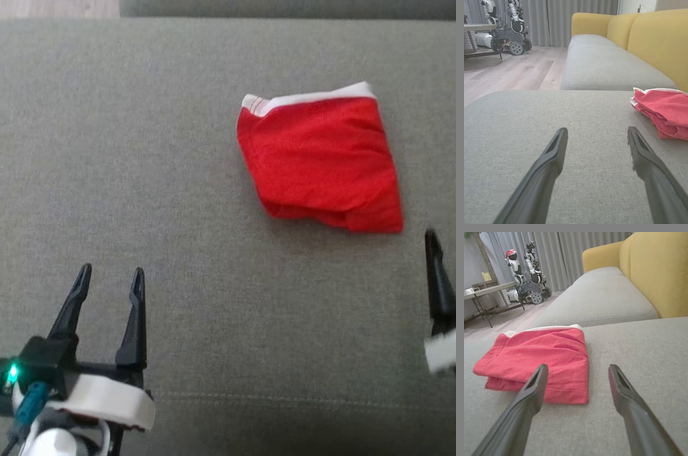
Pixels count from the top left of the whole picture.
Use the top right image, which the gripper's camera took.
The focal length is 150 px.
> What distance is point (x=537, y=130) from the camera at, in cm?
Point (x=537, y=130) sits about 30.3 centimeters away.
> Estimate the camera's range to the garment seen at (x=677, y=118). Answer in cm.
Close to 24.0 centimeters.
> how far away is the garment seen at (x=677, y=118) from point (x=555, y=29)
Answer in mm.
Estimated: 3652 millimeters.
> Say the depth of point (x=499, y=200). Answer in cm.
The camera is 19.7 centimeters from point (x=499, y=200).
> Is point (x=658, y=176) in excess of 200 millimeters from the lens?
No.
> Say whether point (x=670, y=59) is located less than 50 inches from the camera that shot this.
Yes.
